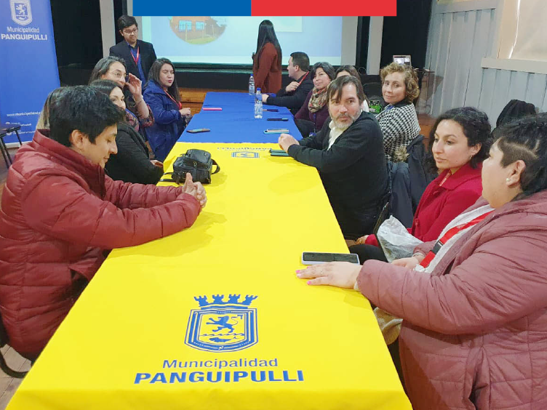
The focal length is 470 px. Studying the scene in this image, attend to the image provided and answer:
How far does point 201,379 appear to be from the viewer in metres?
0.89

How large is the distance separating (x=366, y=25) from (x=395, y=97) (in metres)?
5.42

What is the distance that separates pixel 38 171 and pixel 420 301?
3.49 feet

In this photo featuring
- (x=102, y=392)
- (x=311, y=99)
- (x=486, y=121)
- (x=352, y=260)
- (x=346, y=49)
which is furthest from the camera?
(x=346, y=49)

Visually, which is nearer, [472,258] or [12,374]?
[472,258]

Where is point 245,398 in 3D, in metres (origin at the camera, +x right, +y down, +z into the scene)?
(-0.05, 0.36, 0.87)

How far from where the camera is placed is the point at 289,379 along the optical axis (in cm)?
89

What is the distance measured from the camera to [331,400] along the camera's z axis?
872 millimetres

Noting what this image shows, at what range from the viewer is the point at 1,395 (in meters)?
1.91

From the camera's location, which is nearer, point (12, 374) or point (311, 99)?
point (12, 374)

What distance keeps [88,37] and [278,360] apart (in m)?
8.19

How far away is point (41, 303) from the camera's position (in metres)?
1.40

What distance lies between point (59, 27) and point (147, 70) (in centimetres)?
273

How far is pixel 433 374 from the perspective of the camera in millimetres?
1132

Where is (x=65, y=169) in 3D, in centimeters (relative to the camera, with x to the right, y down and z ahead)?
(-61, -10, 137)

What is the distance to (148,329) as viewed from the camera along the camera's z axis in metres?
1.04

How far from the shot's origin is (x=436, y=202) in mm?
1883

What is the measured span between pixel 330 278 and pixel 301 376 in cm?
37

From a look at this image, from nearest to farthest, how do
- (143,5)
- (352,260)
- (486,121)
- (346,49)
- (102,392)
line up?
(102,392)
(352,260)
(486,121)
(143,5)
(346,49)

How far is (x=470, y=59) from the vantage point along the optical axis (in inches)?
263

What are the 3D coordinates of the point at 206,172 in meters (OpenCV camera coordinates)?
(-0.29, -0.14, 2.08)

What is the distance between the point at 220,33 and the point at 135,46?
9.70 ft

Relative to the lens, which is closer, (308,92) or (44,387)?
(44,387)
